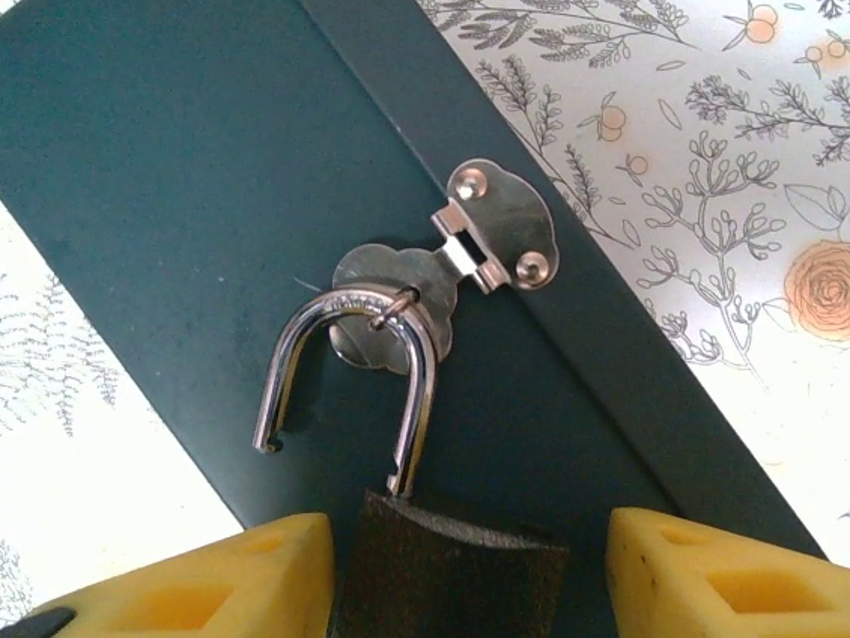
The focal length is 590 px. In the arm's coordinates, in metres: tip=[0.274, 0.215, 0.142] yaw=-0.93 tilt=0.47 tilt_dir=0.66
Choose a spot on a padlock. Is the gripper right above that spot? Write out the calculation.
Padlock: at (450, 592)
Where the gripper would land: (470, 537)
Error right in the picture ≈ -0.003 m
Error up in the picture ≈ -0.007 m
Picture right, in the arm's axes = (cos(yaw), sin(yaw)) = (cos(-0.93), sin(-0.93)) = (0.598, -0.802)
Picture up, in the arm's axes = (-sin(yaw), cos(yaw)) = (0.802, 0.598)
Move = error right × picture right + error up × picture up = -0.003 × (0.598, -0.802) + (-0.007) × (0.802, 0.598) = (-0.007, -0.002) m
Target = tip + move = (0.274, 0.215) + (-0.007, -0.002) = (0.267, 0.213) m
Distance to move = √((-0.007)² + (-0.002)²) = 0.007 m
Lined up (within 0.02 m)? 0.007 < 0.02, so yes
